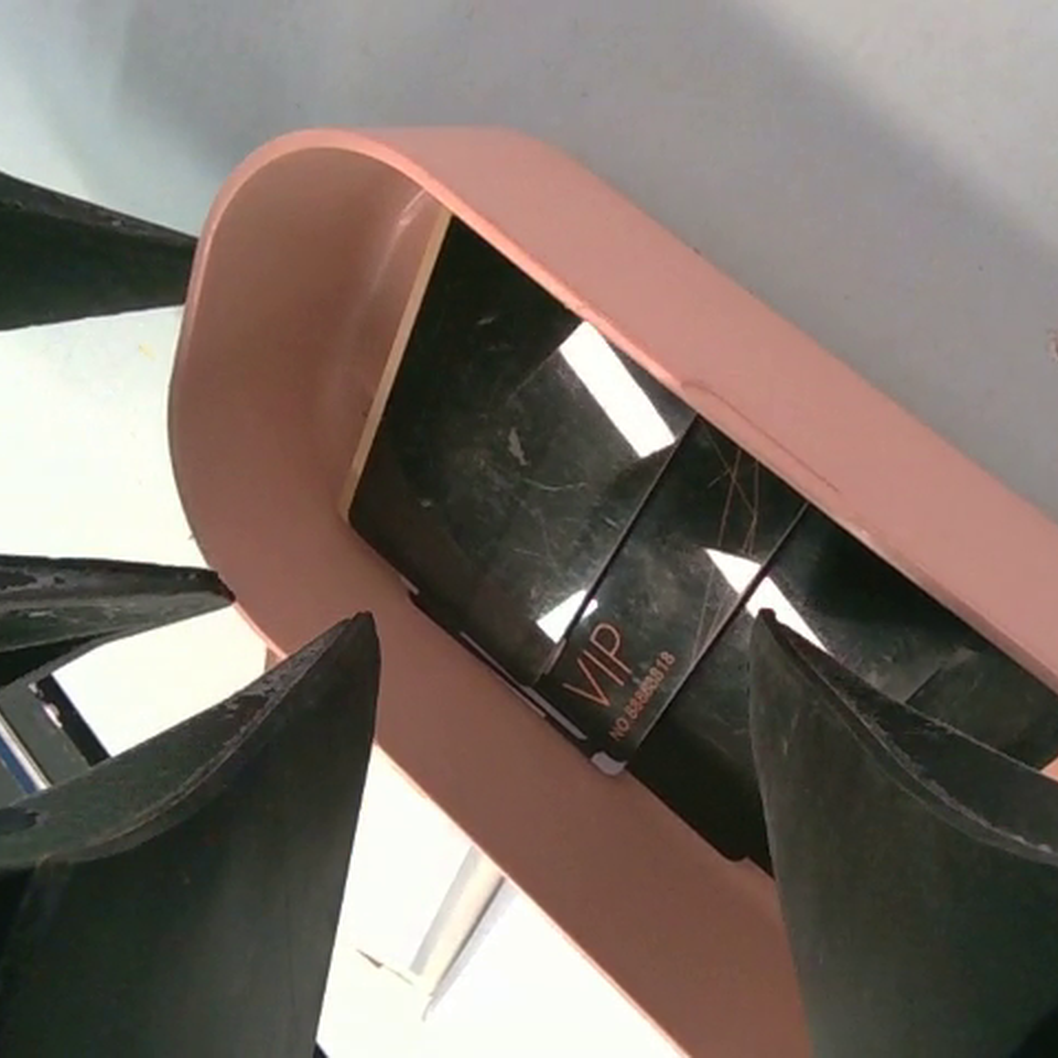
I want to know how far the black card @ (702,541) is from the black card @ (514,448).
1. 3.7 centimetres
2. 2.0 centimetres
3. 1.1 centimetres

1

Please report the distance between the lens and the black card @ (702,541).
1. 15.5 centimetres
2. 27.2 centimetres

1

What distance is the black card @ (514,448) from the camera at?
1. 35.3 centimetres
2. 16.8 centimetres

2

